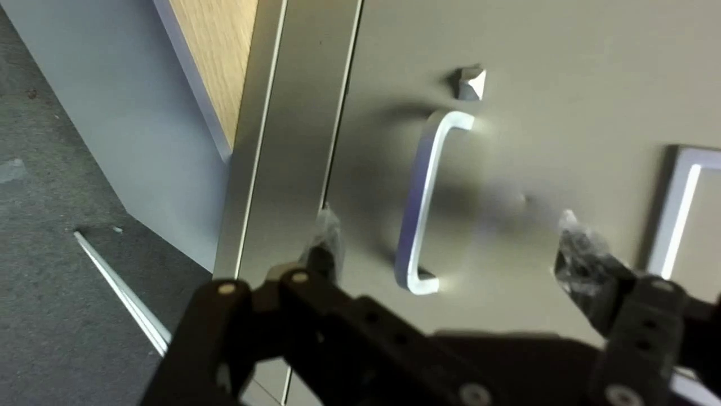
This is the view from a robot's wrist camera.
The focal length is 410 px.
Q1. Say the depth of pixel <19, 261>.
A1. about 0.957m

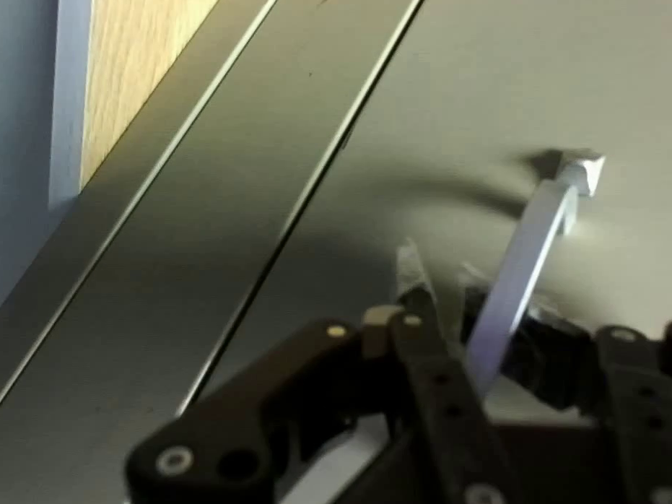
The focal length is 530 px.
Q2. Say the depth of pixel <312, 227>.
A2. about 0.213m

